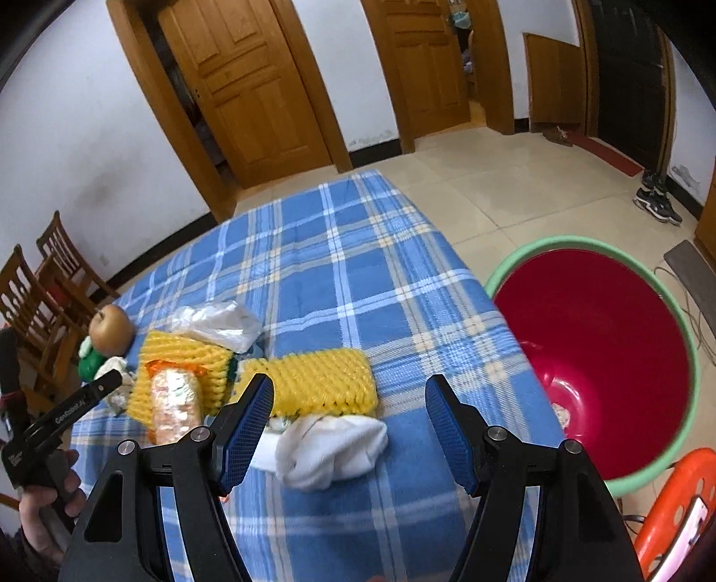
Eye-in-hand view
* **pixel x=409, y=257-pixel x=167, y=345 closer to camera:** Pixel x=167, y=345.
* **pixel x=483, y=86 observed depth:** 1519 mm.
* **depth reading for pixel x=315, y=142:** 1652 mm.
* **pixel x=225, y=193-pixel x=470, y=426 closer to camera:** Pixel x=470, y=426.
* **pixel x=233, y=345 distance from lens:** 188 mm.
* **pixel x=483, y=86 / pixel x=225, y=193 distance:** 2209 mm.
